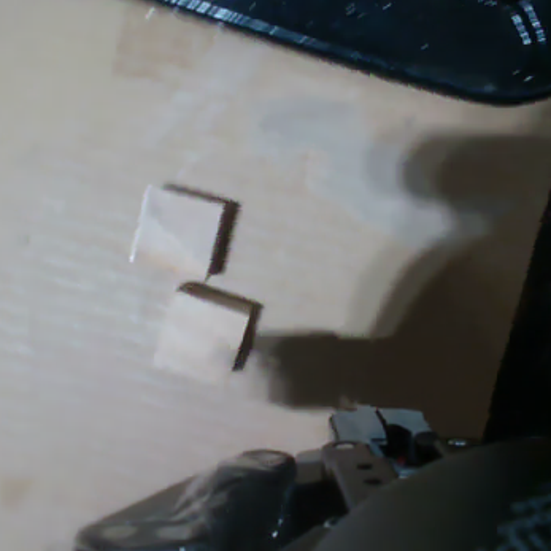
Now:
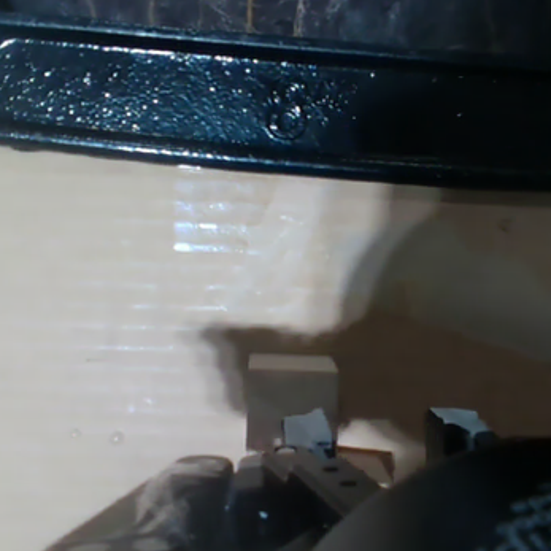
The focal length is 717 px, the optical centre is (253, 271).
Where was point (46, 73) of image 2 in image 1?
out of view
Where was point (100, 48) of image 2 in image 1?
out of view
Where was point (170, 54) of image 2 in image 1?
out of view
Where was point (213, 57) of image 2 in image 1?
out of view
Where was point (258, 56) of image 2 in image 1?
out of view
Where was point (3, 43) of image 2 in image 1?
out of view
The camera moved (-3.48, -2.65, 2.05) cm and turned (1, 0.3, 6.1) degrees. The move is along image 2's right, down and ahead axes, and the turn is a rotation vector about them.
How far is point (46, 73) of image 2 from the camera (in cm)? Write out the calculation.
Match in image 1: out of view, so can't triangulate
Depth by eye ~ 25.4 cm
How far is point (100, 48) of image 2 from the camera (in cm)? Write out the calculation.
Match in image 1: out of view, so can't triangulate
Depth by eye ~ 25.3 cm
